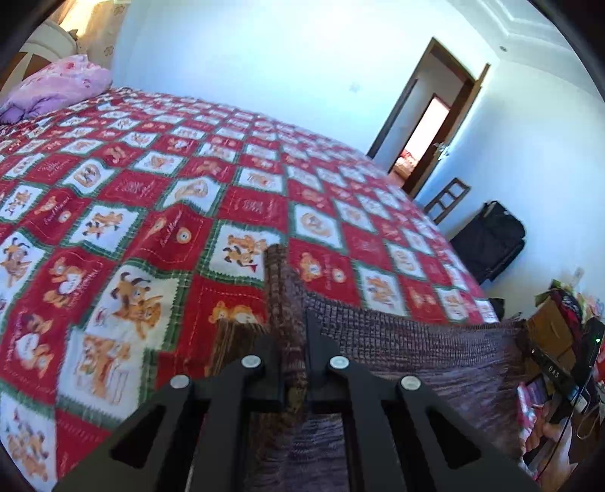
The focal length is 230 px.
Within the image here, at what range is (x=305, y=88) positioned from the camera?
155.1cm

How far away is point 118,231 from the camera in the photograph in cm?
19.6

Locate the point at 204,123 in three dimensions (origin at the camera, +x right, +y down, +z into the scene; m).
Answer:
(-0.262, -0.388, 0.549)

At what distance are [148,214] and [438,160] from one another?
80.72 inches

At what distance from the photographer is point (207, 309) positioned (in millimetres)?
181

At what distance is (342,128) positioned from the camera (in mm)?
1829

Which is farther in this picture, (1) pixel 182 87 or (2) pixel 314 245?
(1) pixel 182 87

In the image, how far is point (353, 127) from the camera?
5.995 ft

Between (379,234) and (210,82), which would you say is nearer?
(379,234)

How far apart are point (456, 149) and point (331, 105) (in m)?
1.504

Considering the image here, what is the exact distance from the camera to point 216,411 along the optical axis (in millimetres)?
53

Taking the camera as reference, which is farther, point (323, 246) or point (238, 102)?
point (238, 102)

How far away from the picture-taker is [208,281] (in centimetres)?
20.0

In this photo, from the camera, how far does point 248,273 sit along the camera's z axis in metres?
0.226

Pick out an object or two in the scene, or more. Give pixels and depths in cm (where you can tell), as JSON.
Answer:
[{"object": "bedspread", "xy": [151, 189], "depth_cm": 26.7}, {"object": "pink-and-purple pillow", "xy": [57, 89]}]

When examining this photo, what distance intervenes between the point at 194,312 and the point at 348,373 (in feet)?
0.467

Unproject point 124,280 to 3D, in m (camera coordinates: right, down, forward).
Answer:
(-0.148, 0.020, 0.160)

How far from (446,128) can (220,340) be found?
2353 millimetres
